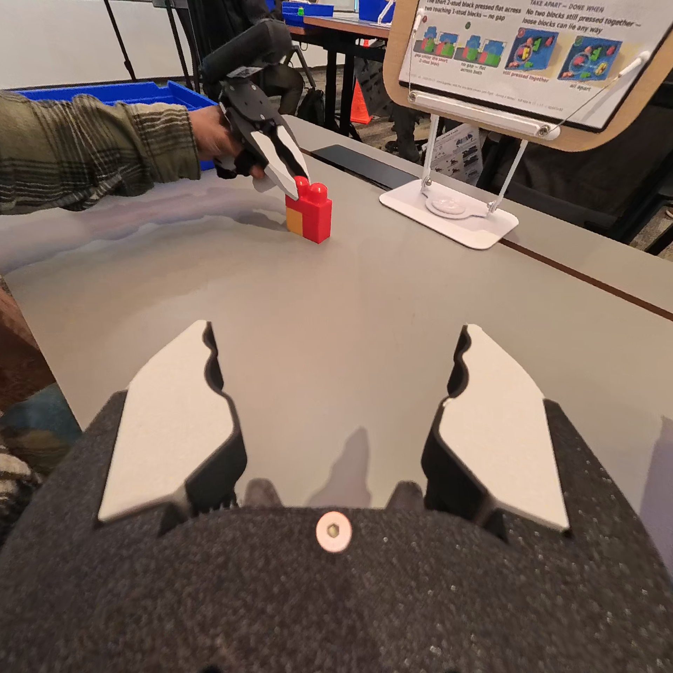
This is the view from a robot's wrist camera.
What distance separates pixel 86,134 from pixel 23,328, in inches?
26.7 in
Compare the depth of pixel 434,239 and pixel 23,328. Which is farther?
pixel 23,328
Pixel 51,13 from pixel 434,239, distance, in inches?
211.1 in
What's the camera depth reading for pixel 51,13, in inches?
121.0 in
